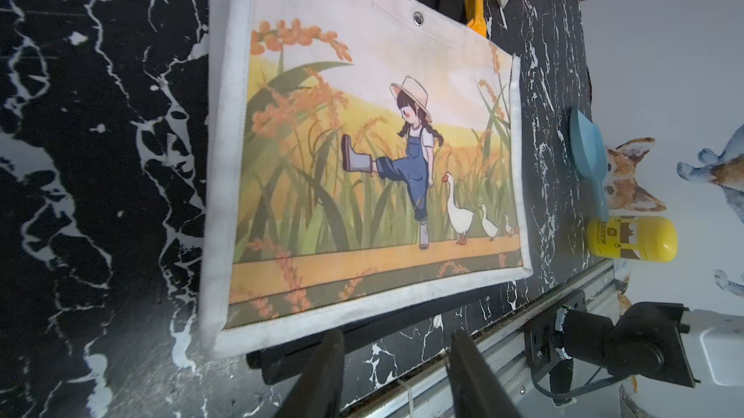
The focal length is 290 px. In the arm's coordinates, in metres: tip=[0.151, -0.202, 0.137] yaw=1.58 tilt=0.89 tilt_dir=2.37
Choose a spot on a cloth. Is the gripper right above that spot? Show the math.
Cloth: at (406, 169)
Spot straight below the gripper: (289, 290)
Offset right in the image ≈ 0.095 m
Offset up in the image ≈ 0.079 m
Image right, in the arm's axes = (cos(yaw), sin(yaw)) = (cos(1.58), sin(1.58)) = (-0.009, 1.000)
Image up, in the arm's axes = (-sin(yaw), cos(yaw)) = (-1.000, -0.009)
Move = offset right × image right + offset up × image up = 0.095 × (-0.009, 1.000) + 0.079 × (-1.000, -0.009) = (-0.080, 0.094) m
Target = tip + move = (0.151, -0.202) + (-0.080, 0.094) = (0.071, -0.108) m
Length of the move = √((-0.080)² + 0.094²) = 0.123 m
Lined up (within 0.02 m)? 0.123 ≥ 0.02, so no
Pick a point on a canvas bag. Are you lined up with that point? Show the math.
Canvas bag: at (316, 259)
Spot straight below the gripper: (289, 290)
Offset right in the image ≈ 0.016 m
Offset up in the image ≈ 0.016 m
Image right, in the arm's axes = (cos(yaw), sin(yaw)) = (cos(1.58), sin(1.58)) = (-0.009, 1.000)
Image up, in the arm's axes = (-sin(yaw), cos(yaw)) = (-1.000, -0.009)
Move = offset right × image right + offset up × image up = 0.016 × (-0.009, 1.000) + 0.016 × (-1.000, -0.009) = (-0.016, 0.016) m
Target = tip + move = (0.151, -0.202) + (-0.016, 0.016) = (0.135, -0.186) m
Length of the move = √((-0.016)² + 0.016²) = 0.023 m
Lined up (within 0.02 m)? 0.023 ≥ 0.02, so no
